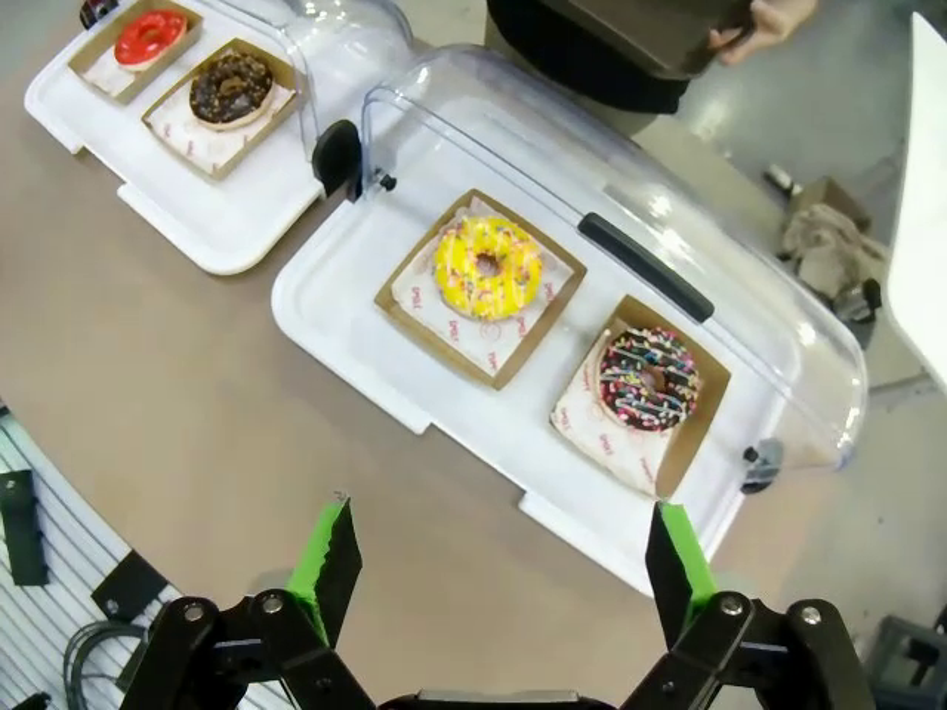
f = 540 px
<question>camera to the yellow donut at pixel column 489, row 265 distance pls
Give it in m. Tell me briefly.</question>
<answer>0.470 metres from the camera.</answer>
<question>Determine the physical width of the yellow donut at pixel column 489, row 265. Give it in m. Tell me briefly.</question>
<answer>About 0.090 metres across.</answer>
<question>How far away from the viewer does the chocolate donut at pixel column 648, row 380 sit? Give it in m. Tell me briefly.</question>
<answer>That's 0.453 metres.</answer>
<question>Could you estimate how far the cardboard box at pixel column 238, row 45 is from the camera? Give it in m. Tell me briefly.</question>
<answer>The depth is 0.468 metres.</answer>
